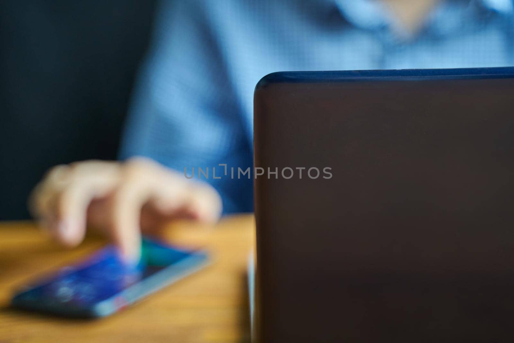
The smartphone appears at a camera distance of 45.4 centimetres.
The direct distance between the smartphone seen at <108, 281> and the surface at <443, 139> works out to 23.3 centimetres.
Looking through the camera, the surface at <443, 139> is about 34.7 centimetres away.
